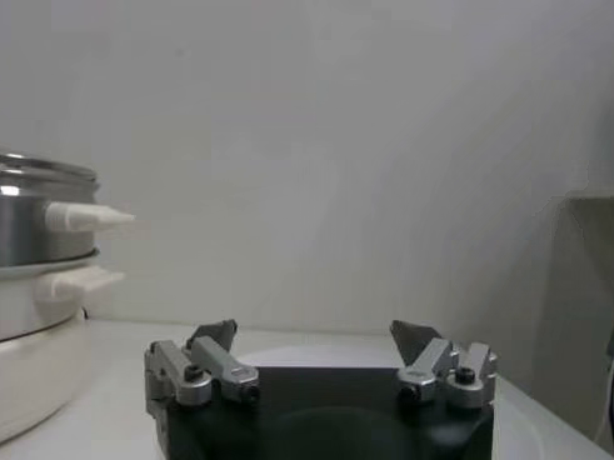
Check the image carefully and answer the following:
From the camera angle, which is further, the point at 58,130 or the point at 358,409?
the point at 58,130

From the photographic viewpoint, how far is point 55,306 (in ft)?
1.188

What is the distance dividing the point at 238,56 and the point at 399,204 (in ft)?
1.242

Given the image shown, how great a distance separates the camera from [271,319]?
72.4 centimetres

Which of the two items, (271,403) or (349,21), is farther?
(349,21)

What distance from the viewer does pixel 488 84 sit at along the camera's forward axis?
2.417 feet

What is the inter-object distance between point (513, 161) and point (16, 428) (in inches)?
31.43

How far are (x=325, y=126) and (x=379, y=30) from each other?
192 mm

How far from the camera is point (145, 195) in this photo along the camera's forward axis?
27.27 inches

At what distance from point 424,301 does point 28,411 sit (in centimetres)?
61.2

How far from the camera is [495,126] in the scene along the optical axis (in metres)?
0.742

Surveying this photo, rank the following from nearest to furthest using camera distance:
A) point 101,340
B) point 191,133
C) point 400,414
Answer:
point 400,414
point 101,340
point 191,133

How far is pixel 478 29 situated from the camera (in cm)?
73.0

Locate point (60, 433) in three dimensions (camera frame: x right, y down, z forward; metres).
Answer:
(-0.217, 0.179, 0.351)

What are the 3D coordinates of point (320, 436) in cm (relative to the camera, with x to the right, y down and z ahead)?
(0.4, 6.3, 12.3)

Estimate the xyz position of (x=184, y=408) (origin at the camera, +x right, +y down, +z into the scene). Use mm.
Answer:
(-42, 62, 140)

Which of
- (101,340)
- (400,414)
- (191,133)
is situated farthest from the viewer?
(191,133)

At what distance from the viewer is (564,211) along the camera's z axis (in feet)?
2.516

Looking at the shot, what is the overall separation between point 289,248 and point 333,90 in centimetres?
28.4

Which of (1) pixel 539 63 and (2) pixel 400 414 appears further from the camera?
(1) pixel 539 63

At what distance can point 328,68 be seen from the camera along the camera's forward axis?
0.708m

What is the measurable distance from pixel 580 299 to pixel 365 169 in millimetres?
482

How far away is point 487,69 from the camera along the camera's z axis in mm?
735
